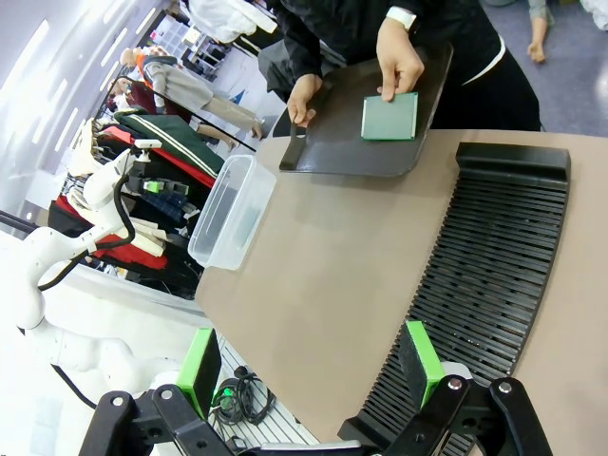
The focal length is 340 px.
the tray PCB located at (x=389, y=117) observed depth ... 0.545 meters.
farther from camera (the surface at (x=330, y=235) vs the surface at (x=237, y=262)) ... The surface at (x=237, y=262).
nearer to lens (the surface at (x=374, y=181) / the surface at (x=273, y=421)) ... The surface at (x=374, y=181).
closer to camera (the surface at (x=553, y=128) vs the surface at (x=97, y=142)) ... The surface at (x=553, y=128).
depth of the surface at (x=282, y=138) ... 1.047 meters.
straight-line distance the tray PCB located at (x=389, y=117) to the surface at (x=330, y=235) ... 0.273 meters.
